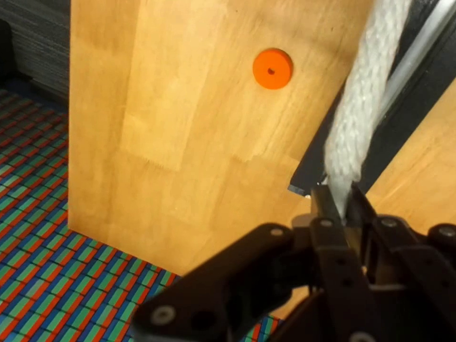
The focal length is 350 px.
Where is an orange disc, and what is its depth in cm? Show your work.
Position in the image: (273, 65)
Opposite edges: (272, 48), (272, 89)
Span in pixels = 89 - 48 = 41 px
Physical span ~ 3.6 cm
Distance from the camera = focal length * physical span / span in pixels = 350 * 3.6 / 41 = 30.7 cm
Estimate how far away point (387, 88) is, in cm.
26.2
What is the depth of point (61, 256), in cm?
82.2
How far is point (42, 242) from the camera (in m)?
0.831
